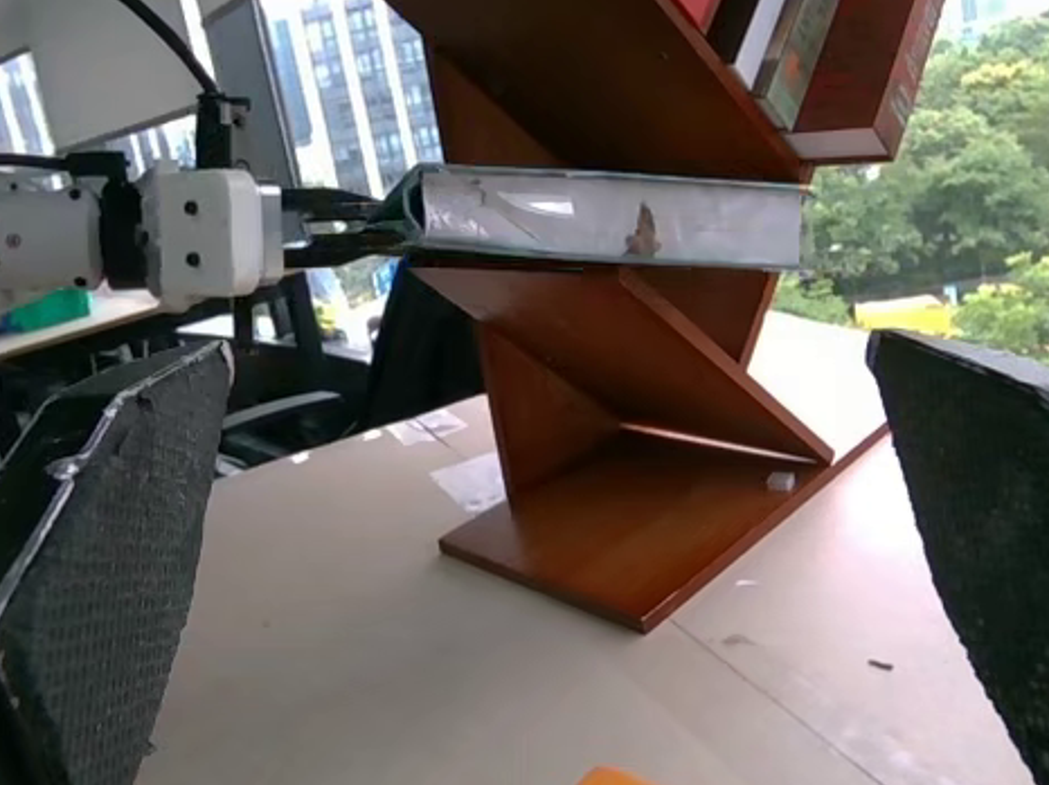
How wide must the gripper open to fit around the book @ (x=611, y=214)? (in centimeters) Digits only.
3.6
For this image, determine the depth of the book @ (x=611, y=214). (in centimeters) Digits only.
35.8
